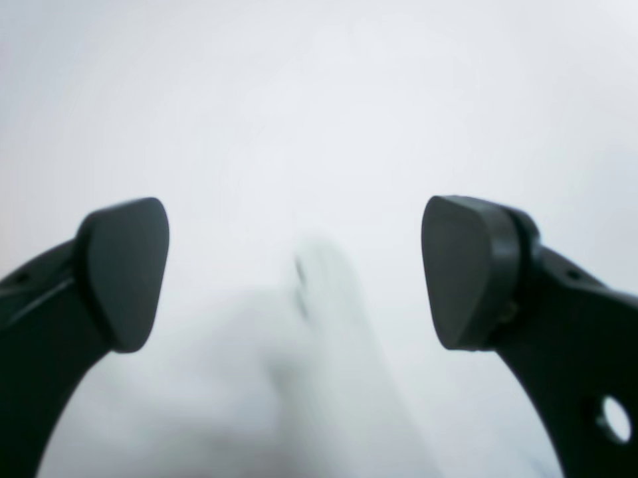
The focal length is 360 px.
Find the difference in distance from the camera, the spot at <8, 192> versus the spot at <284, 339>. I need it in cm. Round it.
5 cm

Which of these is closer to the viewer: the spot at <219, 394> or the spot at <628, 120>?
the spot at <219, 394>

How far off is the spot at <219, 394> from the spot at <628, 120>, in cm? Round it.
22 cm

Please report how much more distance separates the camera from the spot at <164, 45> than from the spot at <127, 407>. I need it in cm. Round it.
12 cm

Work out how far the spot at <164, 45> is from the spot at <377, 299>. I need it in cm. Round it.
23 cm

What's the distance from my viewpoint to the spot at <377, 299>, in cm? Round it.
15 cm

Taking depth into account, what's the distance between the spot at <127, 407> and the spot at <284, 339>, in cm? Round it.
6 cm

